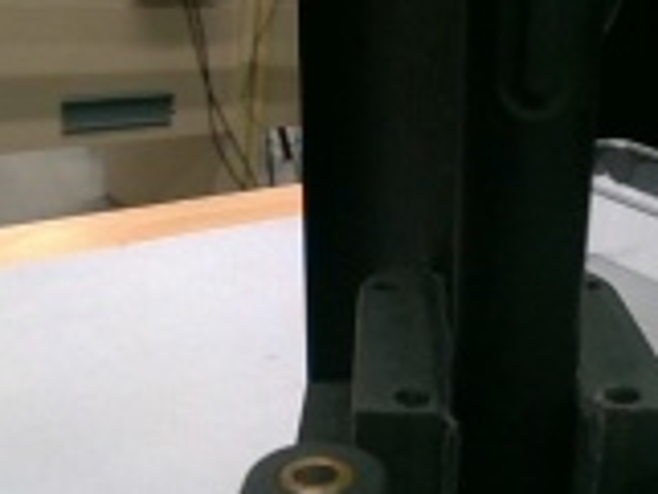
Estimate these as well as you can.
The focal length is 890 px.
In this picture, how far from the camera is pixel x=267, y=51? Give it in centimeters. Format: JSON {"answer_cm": 174.2}
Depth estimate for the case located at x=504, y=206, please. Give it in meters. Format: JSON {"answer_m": 0.071}
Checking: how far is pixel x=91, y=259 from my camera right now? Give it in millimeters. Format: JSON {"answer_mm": 457}
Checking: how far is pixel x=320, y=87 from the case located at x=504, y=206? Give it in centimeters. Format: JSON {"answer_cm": 4.6}
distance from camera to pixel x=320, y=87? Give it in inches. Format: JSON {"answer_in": 4.4}
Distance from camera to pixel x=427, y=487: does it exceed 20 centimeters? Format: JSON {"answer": false}
